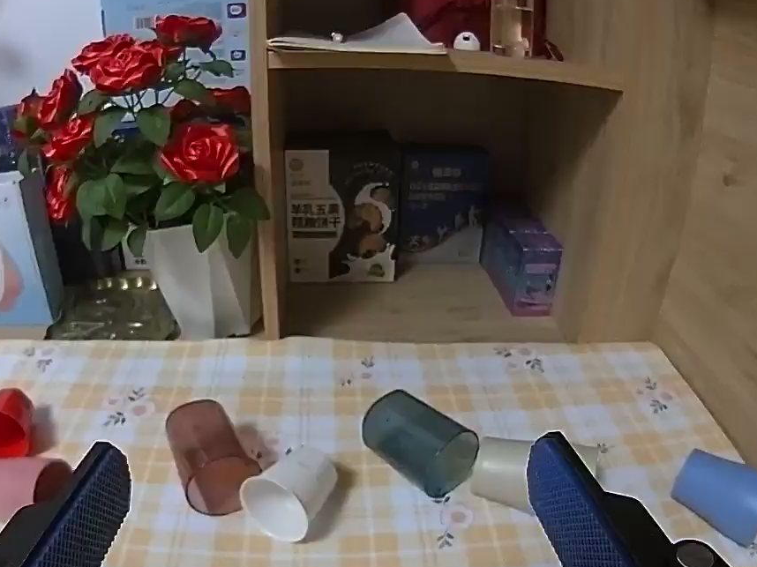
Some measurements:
Q: If the teal cup seen at (432, 450) drifted to the left in the image and the red cup seen at (2, 429) didn't move, would the two get closer horizontally?
A: yes
Q: A crop window is centered on the red cup seen at (2, 429). To re-center it on the teal cup seen at (432, 450), which way should it slide, left or right?
A: right
